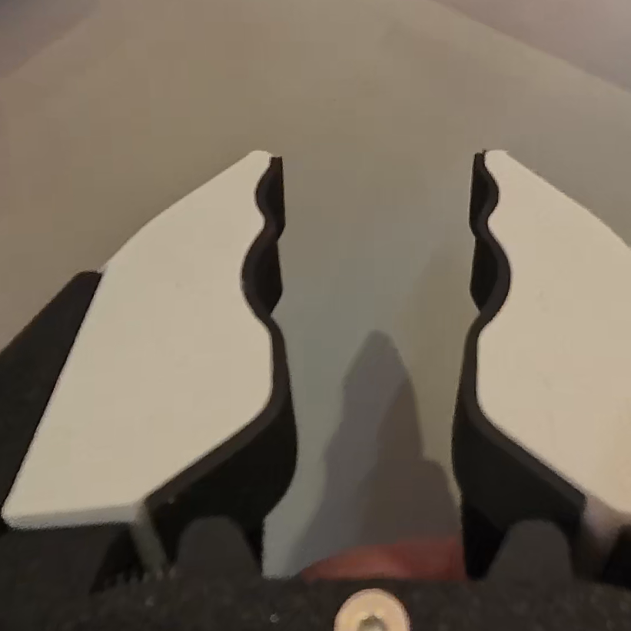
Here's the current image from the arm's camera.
distance from camera to the grey table near (441, 73)? Give it in centimetres. 25.1 centimetres
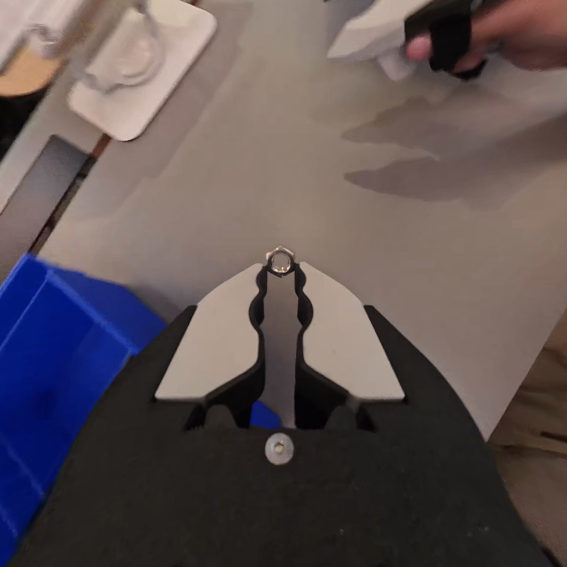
distance from camera to the grey table near (276, 172)? Give it in centimetres. 29.3 centimetres
